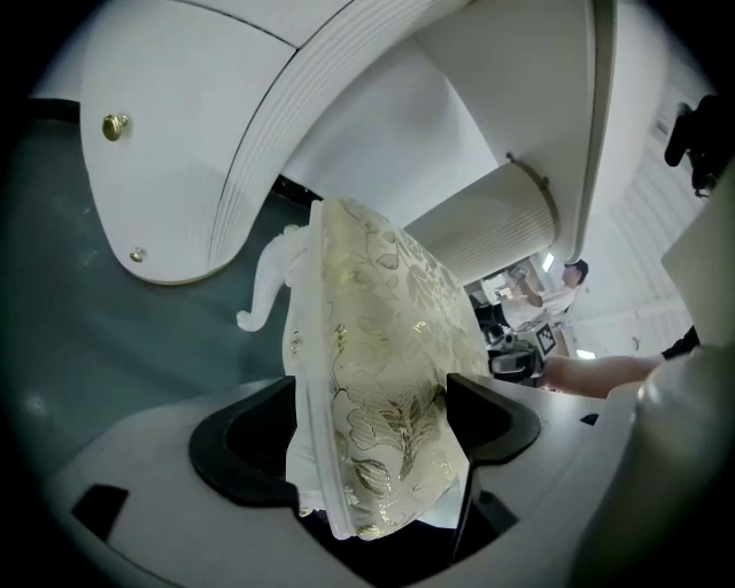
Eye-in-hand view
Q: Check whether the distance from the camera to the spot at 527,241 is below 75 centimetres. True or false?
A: true
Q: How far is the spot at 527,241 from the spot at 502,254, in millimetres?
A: 69 millimetres
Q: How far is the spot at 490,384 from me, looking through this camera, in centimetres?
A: 7.2 centimetres
